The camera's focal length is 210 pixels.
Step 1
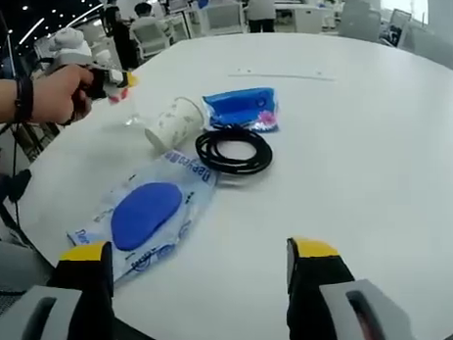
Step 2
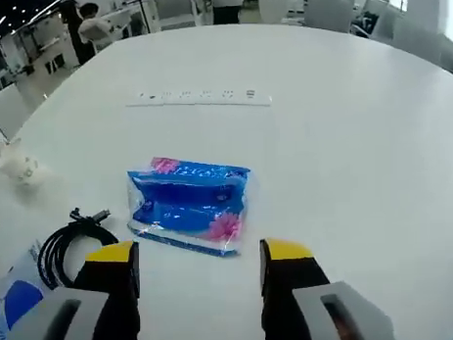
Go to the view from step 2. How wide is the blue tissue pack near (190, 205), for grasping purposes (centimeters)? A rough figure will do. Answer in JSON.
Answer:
{"value_cm": 9}
